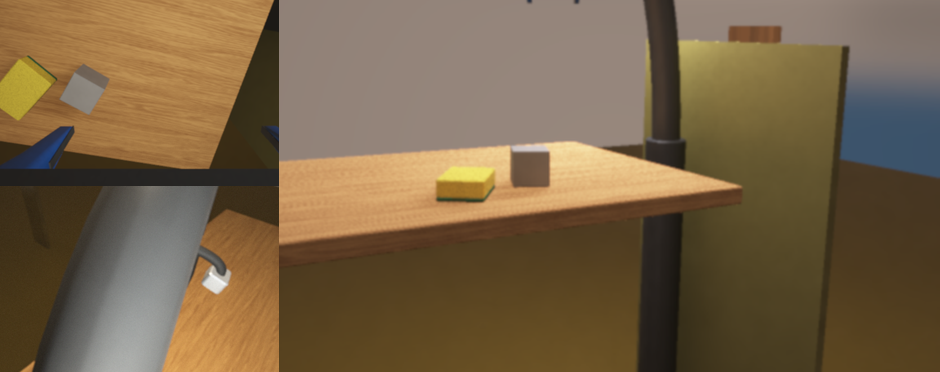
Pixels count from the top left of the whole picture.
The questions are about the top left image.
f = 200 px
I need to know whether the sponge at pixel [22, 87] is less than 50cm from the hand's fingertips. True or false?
True.

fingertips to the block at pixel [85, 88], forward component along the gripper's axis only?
23.2cm.

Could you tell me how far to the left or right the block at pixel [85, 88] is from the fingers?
Left by 12.0cm.

